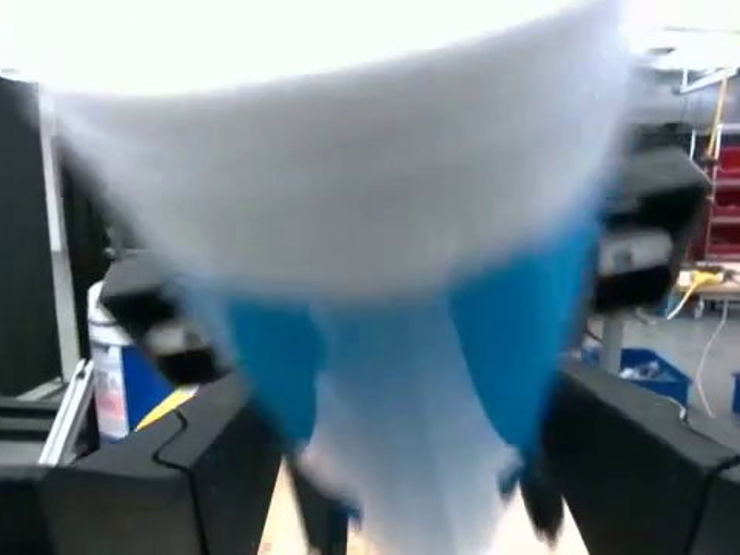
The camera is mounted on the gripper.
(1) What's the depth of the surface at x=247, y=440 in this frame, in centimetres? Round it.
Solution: 8 cm
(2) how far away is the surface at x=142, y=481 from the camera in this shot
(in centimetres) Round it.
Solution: 5 cm
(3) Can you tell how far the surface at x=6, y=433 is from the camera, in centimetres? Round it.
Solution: 61 cm
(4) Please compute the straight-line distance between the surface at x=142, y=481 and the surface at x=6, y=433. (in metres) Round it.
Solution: 0.72 m
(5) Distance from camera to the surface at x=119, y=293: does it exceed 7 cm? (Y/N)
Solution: Y
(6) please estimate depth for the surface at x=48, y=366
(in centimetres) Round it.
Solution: 275 cm
